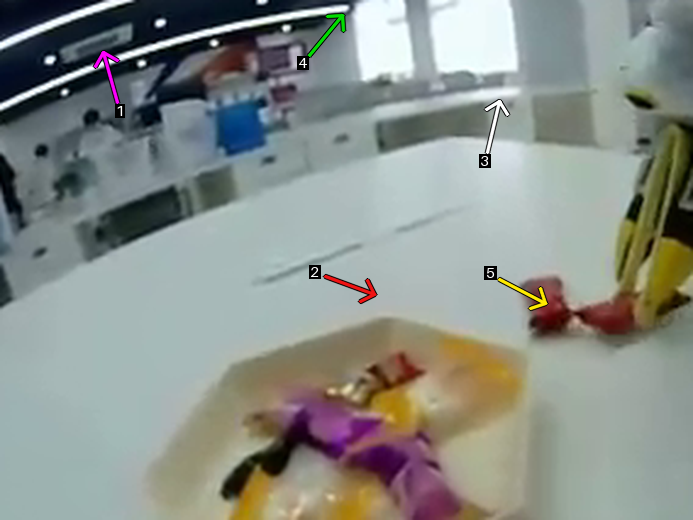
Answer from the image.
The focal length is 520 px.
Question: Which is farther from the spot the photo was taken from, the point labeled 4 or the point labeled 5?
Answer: point labeled 4

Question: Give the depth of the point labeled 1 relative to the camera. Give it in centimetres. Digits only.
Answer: 563.8

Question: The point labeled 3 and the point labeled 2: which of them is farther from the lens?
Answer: point labeled 3

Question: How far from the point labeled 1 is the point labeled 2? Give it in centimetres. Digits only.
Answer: 663.6

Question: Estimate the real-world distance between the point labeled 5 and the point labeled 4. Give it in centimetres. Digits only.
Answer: 653.5

